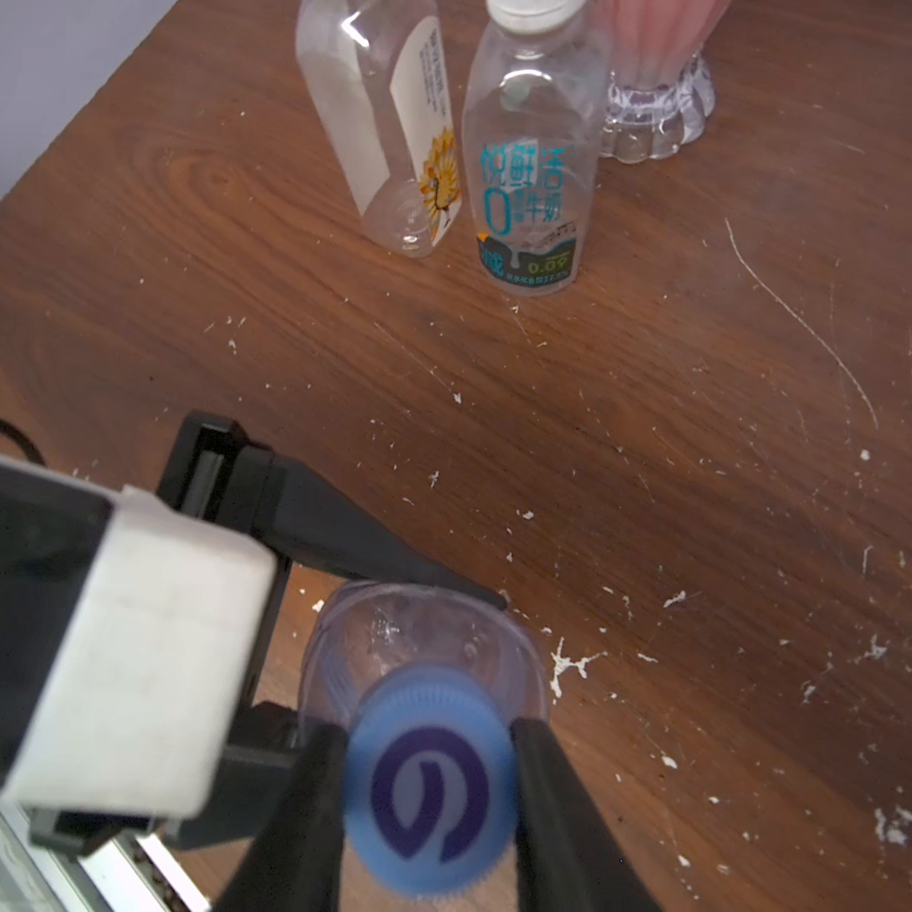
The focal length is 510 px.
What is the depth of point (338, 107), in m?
0.260
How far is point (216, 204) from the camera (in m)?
0.413
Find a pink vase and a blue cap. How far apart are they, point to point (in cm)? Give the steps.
Pink vase: at (663, 99), depth ≈ 32.5 cm
Blue cap: at (430, 783), depth ≈ 7.9 cm
Gap in the image plane ≈ 30.6 cm
Depth gap = 32.5 - 7.9 = 24.6 cm
Total distance = √(gap in the image plane² + depth gap²) = √(30.6² + 24.6²) = 39.3 cm
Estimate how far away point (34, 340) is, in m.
0.400
